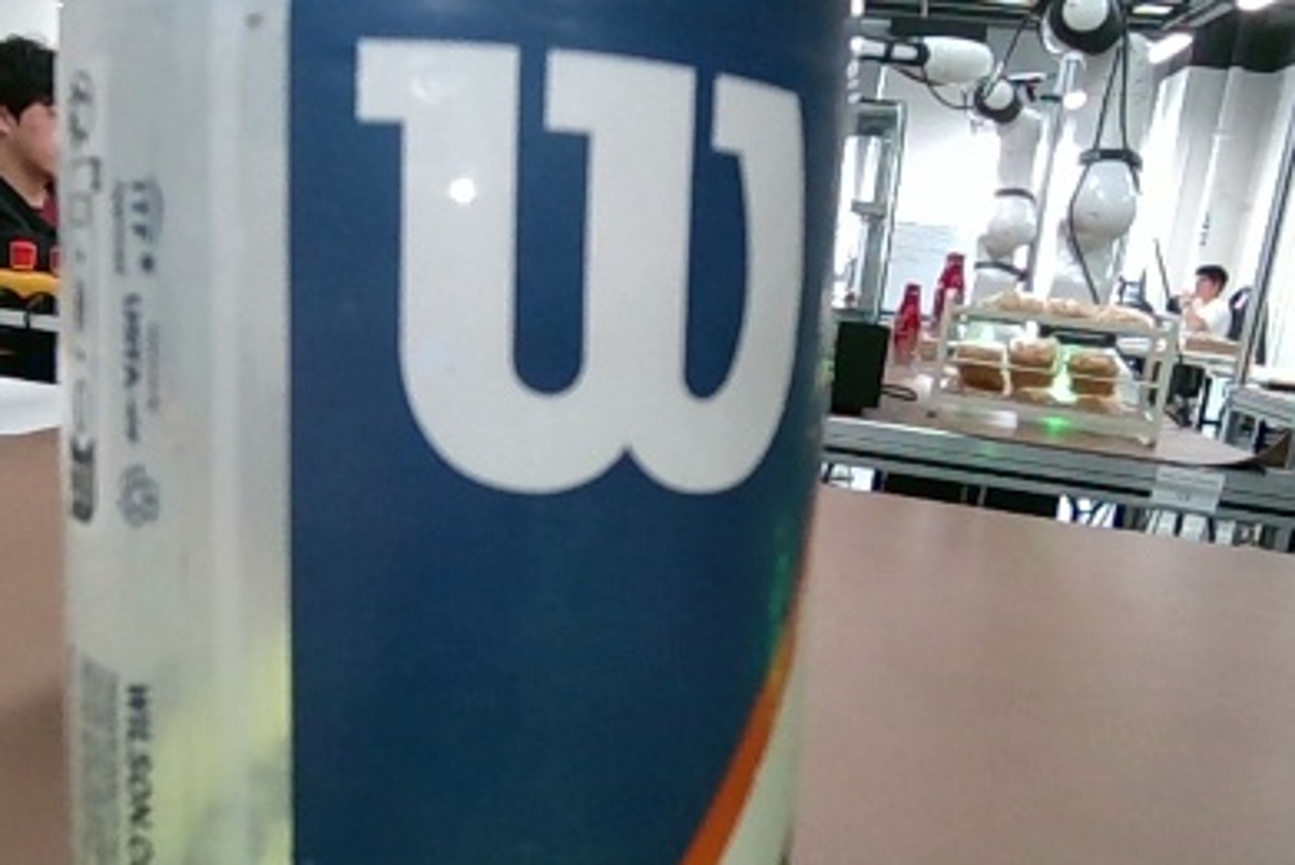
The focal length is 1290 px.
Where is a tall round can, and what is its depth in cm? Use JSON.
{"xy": [455, 44], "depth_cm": 7.6}
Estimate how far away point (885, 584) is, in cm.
79.5
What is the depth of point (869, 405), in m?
1.815
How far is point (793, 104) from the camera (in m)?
0.086
